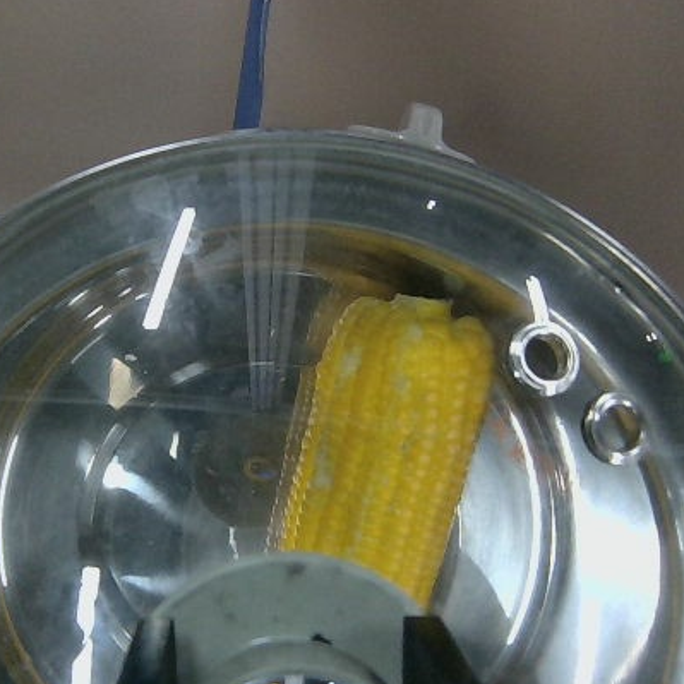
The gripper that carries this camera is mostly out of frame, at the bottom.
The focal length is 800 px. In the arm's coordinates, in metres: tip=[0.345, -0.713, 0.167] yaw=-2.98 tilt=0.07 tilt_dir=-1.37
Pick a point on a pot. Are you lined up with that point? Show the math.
Pot: at (50, 443)
Where the gripper would land: (287, 662)
Offset right in the image ≈ -0.069 m
Offset up in the image ≈ 0.035 m
Image right, in the arm's axes = (cos(yaw), sin(yaw)) = (cos(-2.98), sin(-2.98)) = (-0.987, -0.161)
Image up, in the arm's axes = (-sin(yaw), cos(yaw)) = (0.161, -0.987)
Move = offset right × image right + offset up × image up = -0.069 × (-0.987, -0.161) + 0.035 × (0.161, -0.987) = (0.074, -0.023) m
Goal = tip + move = (0.345, -0.713) + (0.074, -0.023) = (0.419, -0.736) m
Length of the move = √(0.074² + (-0.023)²) = 0.077 m
Lined up (within 0.02 m)? 0.077 ≥ 0.02, so no
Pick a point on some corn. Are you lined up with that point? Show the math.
Corn: at (393, 407)
Where the gripper would land: (287, 662)
Offset right in the image ≈ 0.035 m
Offset up in the image ≈ 0.046 m
Image right, in the arm's axes = (cos(yaw), sin(yaw)) = (cos(-2.98), sin(-2.98)) = (-0.987, -0.161)
Image up, in the arm's axes = (-sin(yaw), cos(yaw)) = (0.161, -0.987)
Move = offset right × image right + offset up × image up = 0.035 × (-0.987, -0.161) + 0.046 × (0.161, -0.987) = (-0.027, -0.051) m
Goal = tip + move = (0.345, -0.713) + (-0.027, -0.051) = (0.318, -0.764) m
Length of the move = √((-0.027)² + (-0.051)²) = 0.058 m
Lined up (within 0.02 m)? 0.058 ≥ 0.02, so no
